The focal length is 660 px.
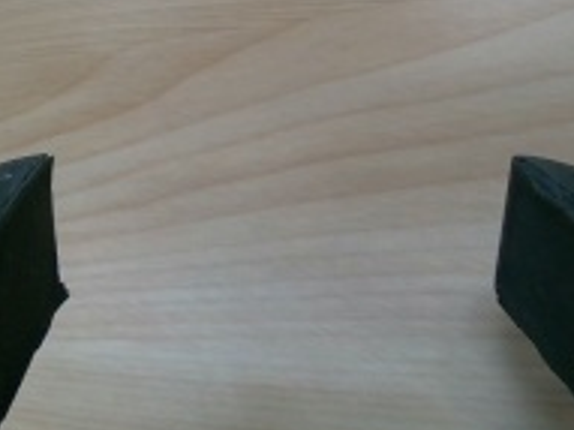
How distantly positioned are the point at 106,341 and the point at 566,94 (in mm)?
109

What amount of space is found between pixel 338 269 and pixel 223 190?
0.111 feet

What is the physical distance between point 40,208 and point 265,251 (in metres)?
0.059

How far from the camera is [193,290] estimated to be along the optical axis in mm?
141

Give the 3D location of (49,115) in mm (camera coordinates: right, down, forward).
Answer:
(-68, -28, 180)

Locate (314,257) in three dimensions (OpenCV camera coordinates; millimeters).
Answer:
(5, 8, 136)

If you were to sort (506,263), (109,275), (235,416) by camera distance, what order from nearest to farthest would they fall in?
(506,263) → (235,416) → (109,275)

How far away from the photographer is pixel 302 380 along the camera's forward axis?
12.5 cm

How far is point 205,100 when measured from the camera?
0.165 meters

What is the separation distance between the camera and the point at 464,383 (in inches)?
4.63

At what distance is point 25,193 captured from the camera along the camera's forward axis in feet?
0.278

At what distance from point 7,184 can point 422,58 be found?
0.331 ft

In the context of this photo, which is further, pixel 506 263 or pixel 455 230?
pixel 455 230

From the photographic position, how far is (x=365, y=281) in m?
0.131

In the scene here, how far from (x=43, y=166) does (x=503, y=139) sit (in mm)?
91

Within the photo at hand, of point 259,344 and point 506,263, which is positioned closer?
point 506,263

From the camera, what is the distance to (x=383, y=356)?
12.3 centimetres

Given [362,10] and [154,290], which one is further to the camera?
[362,10]

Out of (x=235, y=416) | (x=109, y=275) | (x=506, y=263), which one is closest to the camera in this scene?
(x=506, y=263)

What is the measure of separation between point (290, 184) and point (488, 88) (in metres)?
0.047

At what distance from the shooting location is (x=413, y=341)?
0.404ft

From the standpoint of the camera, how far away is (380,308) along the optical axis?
128mm

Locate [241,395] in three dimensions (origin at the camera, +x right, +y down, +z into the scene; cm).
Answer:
(-0.9, 3.4, 12.7)
